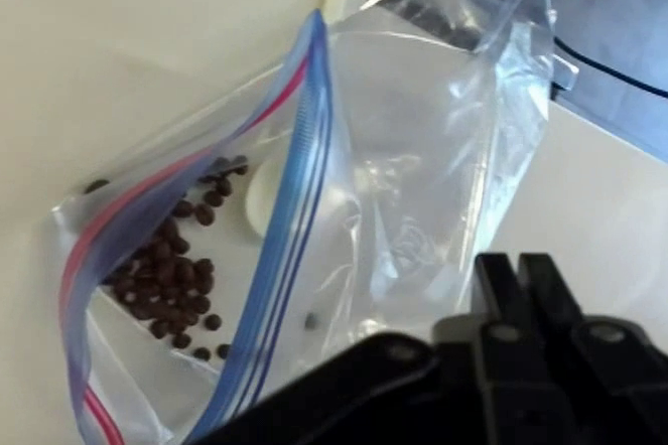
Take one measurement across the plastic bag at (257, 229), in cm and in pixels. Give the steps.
Actual span ≈ 24.7 cm
Opposite edges: (61, 328), (549, 84)
Span in pixels = √((549 - 61)² + (328 - 84)²) = 546 px
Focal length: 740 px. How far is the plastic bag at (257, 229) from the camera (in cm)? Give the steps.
Distance = focal length × actual span / span in pixels = 740 × 24.7 / 546 = 33.5 cm
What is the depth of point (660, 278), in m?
0.653
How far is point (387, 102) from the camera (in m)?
0.354
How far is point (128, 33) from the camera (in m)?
0.307
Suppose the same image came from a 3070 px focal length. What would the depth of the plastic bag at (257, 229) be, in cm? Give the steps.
Distance = focal length × actual span / span in pixels = 3070 × 24.7 / 546 = 138.9 cm
